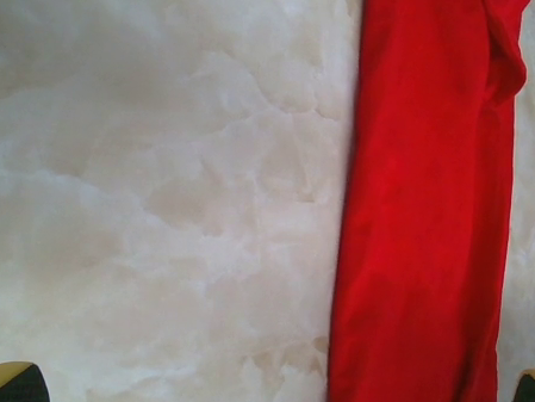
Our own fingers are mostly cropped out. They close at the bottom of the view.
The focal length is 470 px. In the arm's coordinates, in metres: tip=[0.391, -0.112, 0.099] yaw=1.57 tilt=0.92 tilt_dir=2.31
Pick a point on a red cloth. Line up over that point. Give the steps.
Red cloth: pixel (442, 72)
Going straight down, the gripper lands at: (101, 344)
Gap right in the image ≈ 0.189 m
Gap up in the image ≈ 0.143 m
Image right, in the arm's axes = (cos(yaw), sin(yaw)) = (cos(1.57), sin(1.57)) = (0.001, 1.000)
Image up, in the arm's axes = (-sin(yaw), cos(yaw)) = (-1.000, 0.001)
Move = gap right × image right + gap up × image up = 0.189 × (0.001, 1.000) + 0.143 × (-1.000, 0.001) = (-0.143, 0.189) m
New position = tip + move = (0.391, -0.112) + (-0.143, 0.189) = (0.248, 0.077) m
Distance to move = √((-0.143)² + 0.189²) = 0.237 m
Lined up before moving (within 0.02 m)? 0.237 ≥ 0.02, so no
